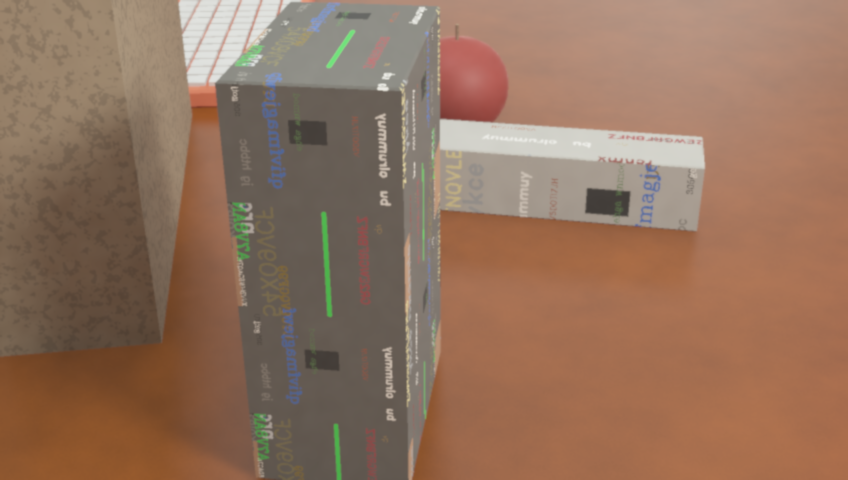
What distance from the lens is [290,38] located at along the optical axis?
1.252 feet

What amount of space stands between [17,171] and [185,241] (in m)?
0.150

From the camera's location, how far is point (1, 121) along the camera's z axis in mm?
445

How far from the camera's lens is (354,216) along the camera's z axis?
0.358m

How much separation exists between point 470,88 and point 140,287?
0.284 meters

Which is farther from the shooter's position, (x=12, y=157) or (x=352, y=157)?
(x=12, y=157)

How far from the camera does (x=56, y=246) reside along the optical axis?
1.558ft

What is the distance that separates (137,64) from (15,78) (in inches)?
2.66

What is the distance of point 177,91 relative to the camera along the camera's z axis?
674 millimetres

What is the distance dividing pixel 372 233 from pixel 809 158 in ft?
1.413

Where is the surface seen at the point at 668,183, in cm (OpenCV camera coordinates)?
(13.6, -3.2, 59.2)

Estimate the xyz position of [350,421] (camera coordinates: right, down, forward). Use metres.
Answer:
(-0.028, 0.068, 0.399)

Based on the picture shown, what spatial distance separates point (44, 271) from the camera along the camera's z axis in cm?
48.0

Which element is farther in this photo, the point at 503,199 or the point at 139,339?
the point at 503,199

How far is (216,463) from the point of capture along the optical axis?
1.404 feet

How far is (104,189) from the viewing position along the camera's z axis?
0.466m

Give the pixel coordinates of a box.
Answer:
(336, 235)

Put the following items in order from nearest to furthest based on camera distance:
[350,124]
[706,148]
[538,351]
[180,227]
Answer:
[350,124] < [538,351] < [180,227] < [706,148]
